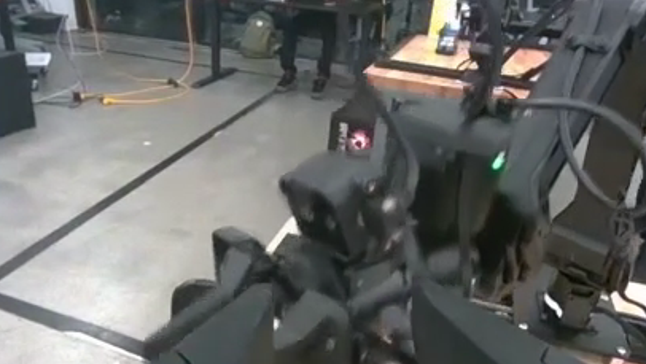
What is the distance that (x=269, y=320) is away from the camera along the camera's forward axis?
0.09 meters

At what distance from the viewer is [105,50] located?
514.0 centimetres

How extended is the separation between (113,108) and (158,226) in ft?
5.85

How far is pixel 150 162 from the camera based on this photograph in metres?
3.04

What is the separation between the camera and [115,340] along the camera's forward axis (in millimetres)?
1707

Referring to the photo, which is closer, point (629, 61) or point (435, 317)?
point (435, 317)

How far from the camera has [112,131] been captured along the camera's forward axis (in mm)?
3430

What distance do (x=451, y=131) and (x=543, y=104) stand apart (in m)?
0.12

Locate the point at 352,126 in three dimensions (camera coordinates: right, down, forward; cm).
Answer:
(13.8, -26.3, 250.0)

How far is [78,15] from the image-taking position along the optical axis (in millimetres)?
5028

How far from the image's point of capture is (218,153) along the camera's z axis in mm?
3236

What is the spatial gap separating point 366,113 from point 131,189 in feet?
4.26

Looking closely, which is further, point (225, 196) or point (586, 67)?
point (225, 196)

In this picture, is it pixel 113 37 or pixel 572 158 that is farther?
pixel 113 37

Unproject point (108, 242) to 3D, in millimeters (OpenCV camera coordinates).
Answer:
(-959, 271, 2255)

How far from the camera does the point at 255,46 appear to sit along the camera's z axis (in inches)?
188.63

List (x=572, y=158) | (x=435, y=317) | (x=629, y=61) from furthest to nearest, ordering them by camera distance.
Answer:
(x=629, y=61)
(x=572, y=158)
(x=435, y=317)

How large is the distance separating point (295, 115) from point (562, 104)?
11.940 ft

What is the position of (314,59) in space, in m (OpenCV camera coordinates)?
(-0.081, -1.057, 4.546)

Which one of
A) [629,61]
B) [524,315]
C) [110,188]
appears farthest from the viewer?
[110,188]

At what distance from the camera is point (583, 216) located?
0.55 m

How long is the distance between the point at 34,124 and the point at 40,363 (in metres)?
2.29

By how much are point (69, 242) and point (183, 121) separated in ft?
5.32
